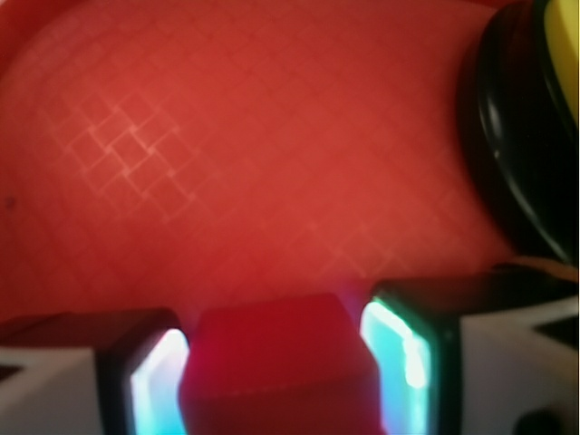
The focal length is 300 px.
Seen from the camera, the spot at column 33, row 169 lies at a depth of 90 mm.
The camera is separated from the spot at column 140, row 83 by 94 mm.
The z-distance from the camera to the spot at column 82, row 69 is 94 mm.
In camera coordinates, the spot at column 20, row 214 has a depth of 88 mm.
